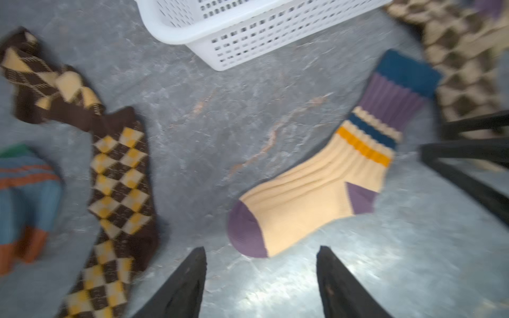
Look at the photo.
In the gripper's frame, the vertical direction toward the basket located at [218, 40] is up.
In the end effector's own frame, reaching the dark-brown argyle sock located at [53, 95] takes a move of 29.3 cm left, 4.6 cm up and 20.6 cm forward.
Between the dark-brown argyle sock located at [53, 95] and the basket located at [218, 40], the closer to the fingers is the basket.
